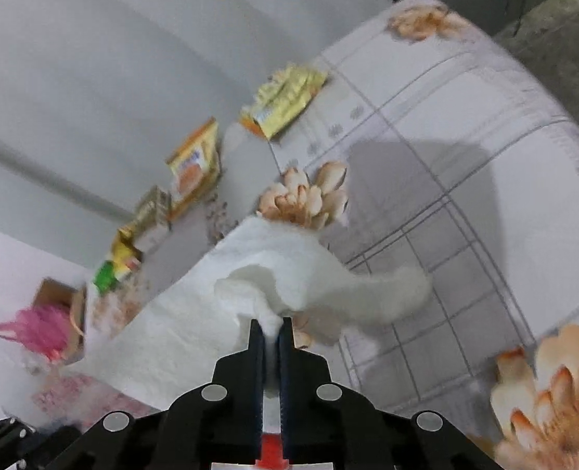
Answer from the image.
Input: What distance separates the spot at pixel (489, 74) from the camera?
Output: 7.3 in
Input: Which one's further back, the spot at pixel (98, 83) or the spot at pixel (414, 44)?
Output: the spot at pixel (98, 83)
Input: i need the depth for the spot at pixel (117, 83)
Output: 32.0 in
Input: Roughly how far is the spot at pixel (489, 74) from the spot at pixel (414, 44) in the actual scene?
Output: 3.5 in
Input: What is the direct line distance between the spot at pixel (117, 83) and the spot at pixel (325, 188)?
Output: 35.8 in
